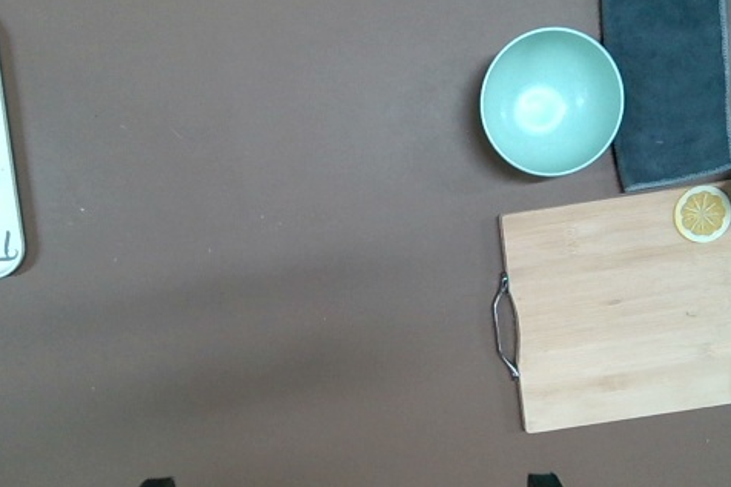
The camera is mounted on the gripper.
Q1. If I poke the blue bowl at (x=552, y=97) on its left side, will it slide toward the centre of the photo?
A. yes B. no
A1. B

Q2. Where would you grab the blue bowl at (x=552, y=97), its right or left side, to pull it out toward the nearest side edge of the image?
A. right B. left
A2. A

